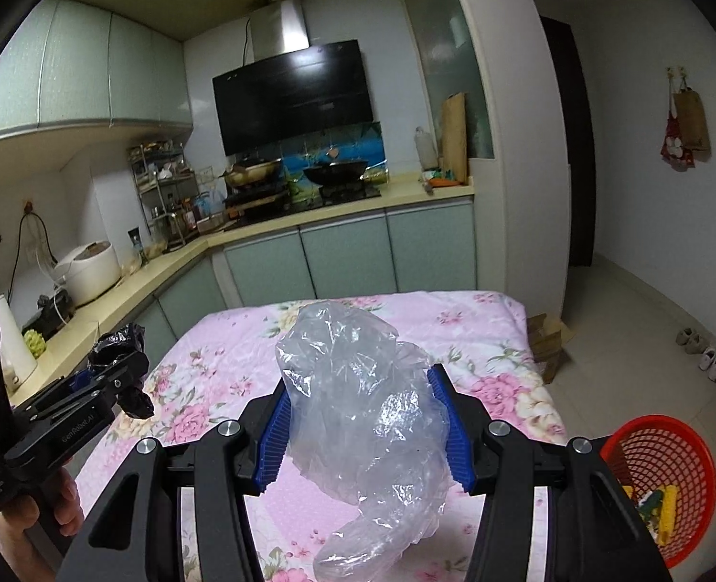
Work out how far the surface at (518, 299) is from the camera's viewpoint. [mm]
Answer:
roughly 1037 millimeters
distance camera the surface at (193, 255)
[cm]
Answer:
roughly 104.6 centimeters
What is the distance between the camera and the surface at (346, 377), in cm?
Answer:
roughly 8.8 centimeters
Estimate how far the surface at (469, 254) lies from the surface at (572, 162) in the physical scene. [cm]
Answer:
roughly 134.1 centimeters
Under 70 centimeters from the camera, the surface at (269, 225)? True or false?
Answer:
false
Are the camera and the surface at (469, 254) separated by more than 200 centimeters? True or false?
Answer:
false
